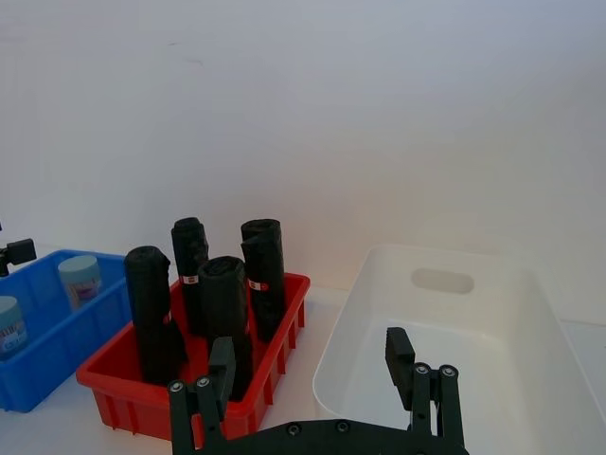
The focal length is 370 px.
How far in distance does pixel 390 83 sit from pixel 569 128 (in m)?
0.22

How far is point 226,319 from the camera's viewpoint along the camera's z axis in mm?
347

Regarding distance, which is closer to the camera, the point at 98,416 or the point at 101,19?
the point at 98,416

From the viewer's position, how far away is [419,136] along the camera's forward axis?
0.49m

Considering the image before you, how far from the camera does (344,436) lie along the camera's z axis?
0.10m

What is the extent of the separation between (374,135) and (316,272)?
0.24 m

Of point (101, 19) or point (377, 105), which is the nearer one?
point (377, 105)

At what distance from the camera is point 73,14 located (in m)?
0.56

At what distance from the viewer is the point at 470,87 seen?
45.4cm

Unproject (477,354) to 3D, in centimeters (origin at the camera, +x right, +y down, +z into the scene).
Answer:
(21.6, 15.4, 45.4)

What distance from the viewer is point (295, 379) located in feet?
1.42

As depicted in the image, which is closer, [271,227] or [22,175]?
[271,227]

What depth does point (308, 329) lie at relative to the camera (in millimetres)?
519

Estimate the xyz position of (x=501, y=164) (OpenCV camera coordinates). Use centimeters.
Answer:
(25.7, -8.2, 47.7)

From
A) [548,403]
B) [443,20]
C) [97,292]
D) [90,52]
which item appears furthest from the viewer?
[90,52]

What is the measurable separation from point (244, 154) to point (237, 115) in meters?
0.06

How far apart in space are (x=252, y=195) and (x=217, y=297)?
28.5 centimetres

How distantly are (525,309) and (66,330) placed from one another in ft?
1.71

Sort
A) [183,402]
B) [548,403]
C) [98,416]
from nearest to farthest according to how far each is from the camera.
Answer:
[183,402] < [548,403] < [98,416]

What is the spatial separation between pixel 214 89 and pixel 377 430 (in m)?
0.53

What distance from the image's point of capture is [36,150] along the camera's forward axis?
682 millimetres

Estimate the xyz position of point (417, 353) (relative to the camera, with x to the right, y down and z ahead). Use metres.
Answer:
(0.144, 0.156, 0.463)

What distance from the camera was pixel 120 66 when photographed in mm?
574
